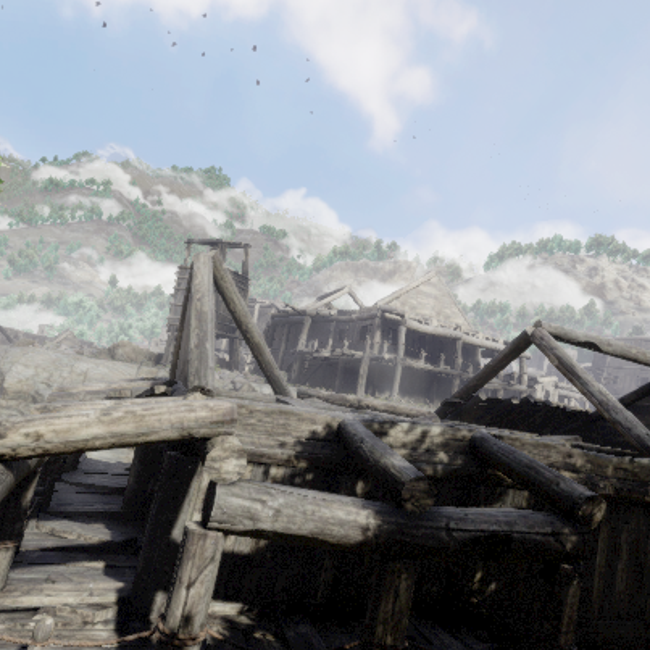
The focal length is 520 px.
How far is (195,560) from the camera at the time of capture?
4784 mm

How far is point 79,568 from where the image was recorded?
766 cm

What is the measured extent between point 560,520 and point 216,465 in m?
4.26

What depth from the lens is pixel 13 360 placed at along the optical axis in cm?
2893

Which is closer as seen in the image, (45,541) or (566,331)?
(45,541)

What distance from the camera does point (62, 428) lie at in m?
4.75

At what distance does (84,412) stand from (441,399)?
31259 millimetres

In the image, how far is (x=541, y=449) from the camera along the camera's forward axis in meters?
8.94

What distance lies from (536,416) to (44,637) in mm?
16835

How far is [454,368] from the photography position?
105 ft

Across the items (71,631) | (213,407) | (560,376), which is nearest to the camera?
(213,407)

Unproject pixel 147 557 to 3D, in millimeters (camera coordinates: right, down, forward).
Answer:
(-2466, 3233, 6567)

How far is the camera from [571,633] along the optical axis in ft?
19.7

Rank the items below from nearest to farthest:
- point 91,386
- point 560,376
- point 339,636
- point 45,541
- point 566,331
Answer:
point 339,636 → point 45,541 → point 91,386 → point 566,331 → point 560,376

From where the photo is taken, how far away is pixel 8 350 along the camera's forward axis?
30454mm

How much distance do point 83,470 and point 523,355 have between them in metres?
29.5

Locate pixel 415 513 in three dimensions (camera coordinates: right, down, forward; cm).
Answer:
(100, 214, 564)

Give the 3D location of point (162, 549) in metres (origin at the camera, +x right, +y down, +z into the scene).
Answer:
(-2.26, 3.11, 6.58)

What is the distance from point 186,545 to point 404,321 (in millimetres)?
25932

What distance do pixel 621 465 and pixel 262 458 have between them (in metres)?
6.57

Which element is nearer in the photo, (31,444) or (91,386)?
(31,444)

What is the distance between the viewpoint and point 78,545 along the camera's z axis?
8305mm
